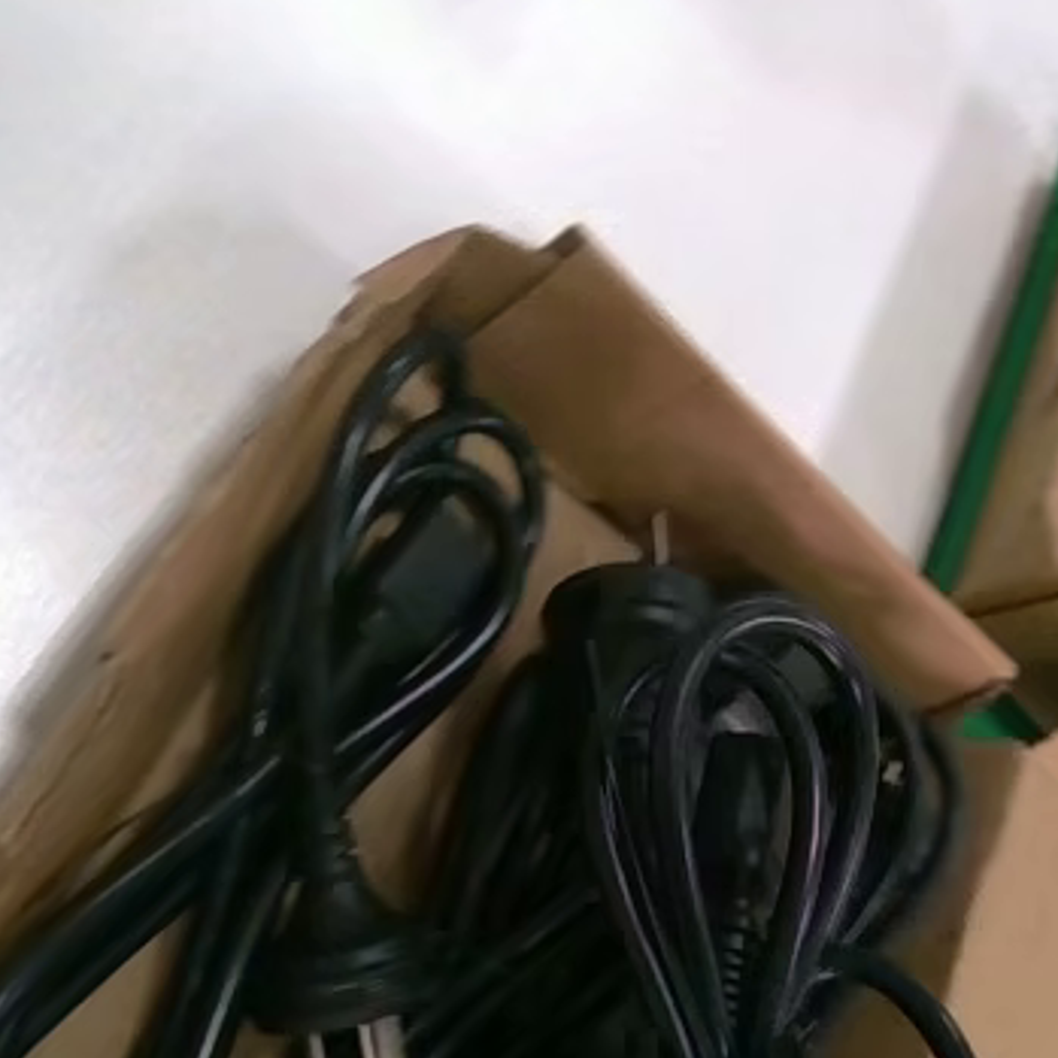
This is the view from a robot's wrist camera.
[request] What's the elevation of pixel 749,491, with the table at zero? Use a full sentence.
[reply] Measured up from the table, pixel 749,491 is at 1.6 inches.
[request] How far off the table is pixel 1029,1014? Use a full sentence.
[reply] Pixel 1029,1014 is 1.9 inches above the table.
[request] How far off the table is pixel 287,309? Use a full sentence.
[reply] Pixel 287,309 is 0.0 inches above the table.
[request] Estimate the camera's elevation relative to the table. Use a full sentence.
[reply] The lens's height over the table is 9.8 inches.
